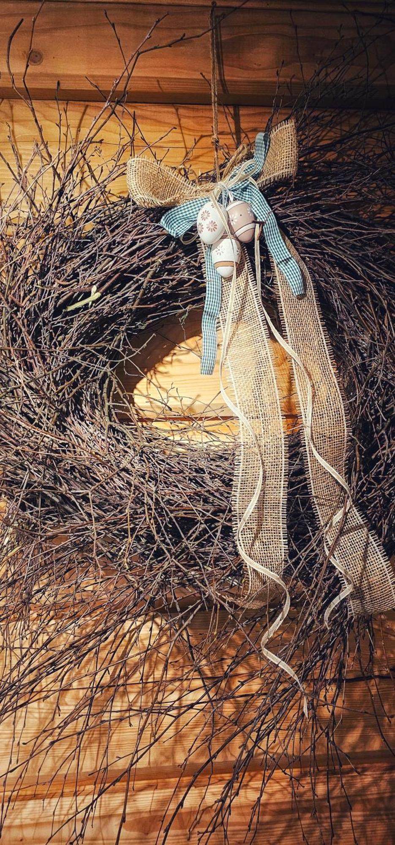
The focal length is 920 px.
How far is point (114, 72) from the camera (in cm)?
83.9
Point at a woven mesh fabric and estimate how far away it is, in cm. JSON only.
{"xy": [265, 429], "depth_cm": 74.3}
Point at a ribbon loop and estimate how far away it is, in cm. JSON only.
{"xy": [270, 233], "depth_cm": 75.6}
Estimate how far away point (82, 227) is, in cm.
78.2
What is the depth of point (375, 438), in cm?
75.9
